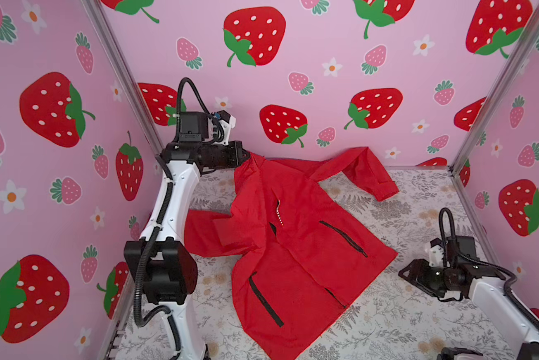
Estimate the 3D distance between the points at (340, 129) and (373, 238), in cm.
42.8
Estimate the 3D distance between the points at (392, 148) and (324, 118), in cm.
31.7
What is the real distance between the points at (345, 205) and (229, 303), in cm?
52.5
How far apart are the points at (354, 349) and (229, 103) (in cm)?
86.2
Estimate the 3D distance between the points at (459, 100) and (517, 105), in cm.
17.4
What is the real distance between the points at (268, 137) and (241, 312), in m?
0.636
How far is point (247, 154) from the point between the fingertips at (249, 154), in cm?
1.5
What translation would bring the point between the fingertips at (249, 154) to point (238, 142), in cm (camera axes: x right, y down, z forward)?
-1.2, -1.6, -10.1
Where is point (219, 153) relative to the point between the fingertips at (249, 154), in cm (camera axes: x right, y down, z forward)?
-5.5, 1.4, -12.2
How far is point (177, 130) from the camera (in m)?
0.682
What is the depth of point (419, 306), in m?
0.882
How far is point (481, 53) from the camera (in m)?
0.911
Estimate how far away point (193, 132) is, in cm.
67.1
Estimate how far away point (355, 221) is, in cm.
104.5
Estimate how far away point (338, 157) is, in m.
1.175
